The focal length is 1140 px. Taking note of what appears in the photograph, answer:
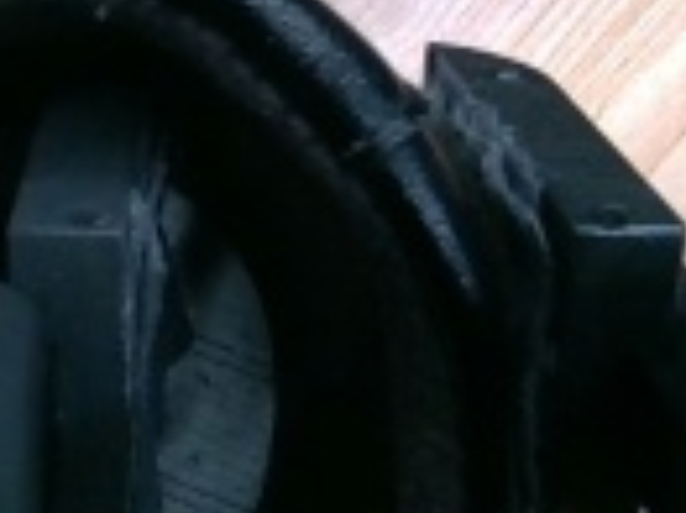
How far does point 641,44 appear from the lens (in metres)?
0.198

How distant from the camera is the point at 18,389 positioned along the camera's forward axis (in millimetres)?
66

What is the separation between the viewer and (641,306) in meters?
0.079

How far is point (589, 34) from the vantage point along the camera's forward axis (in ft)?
0.639

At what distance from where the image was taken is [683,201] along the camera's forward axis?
19.3cm

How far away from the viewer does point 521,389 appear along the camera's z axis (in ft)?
0.275

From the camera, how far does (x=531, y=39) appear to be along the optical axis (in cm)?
19.1

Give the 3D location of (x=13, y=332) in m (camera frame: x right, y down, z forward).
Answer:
(-0.021, 0.005, 0.071)

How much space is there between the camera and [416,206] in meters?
0.082

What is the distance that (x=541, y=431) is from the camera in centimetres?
8.2
